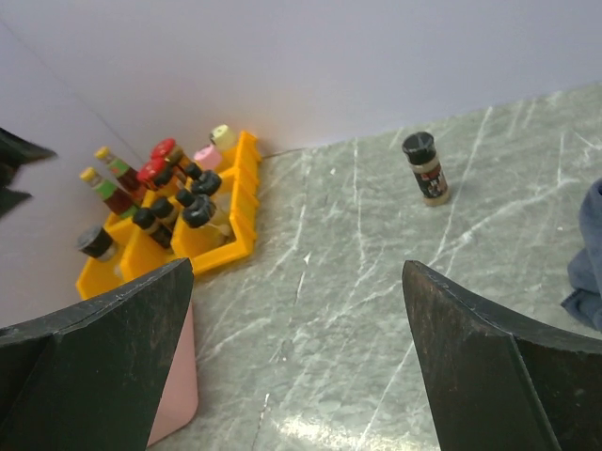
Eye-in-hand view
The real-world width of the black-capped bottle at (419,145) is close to 3.3cm.
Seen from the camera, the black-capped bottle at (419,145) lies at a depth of 46.8cm.
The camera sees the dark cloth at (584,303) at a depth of 35.7cm.
